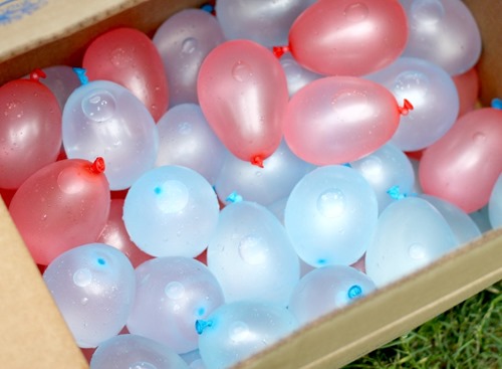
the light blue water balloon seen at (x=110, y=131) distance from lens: 82.2 cm.
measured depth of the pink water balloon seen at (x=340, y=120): 83.2 cm.
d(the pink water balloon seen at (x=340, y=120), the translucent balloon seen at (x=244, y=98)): 6.7 cm.
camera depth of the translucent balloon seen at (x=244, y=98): 82.8 cm.
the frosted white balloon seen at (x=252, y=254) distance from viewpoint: 81.1 cm.
